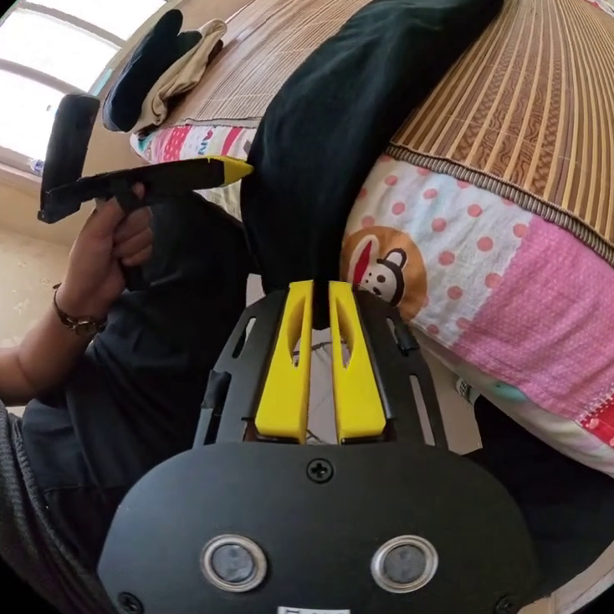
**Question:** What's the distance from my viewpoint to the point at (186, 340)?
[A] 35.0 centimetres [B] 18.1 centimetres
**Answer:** A

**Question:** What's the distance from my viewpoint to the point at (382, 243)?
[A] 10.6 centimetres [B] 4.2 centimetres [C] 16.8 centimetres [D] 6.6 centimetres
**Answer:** C

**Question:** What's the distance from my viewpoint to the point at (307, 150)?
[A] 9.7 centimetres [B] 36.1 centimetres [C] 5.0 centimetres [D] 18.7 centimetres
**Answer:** D

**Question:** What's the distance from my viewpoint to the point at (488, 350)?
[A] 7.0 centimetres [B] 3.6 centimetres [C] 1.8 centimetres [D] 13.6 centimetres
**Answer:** D

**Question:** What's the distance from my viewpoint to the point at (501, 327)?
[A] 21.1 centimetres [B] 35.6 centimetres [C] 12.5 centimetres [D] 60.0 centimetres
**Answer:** C

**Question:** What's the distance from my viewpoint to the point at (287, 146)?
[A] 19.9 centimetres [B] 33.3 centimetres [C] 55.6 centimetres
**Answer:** A

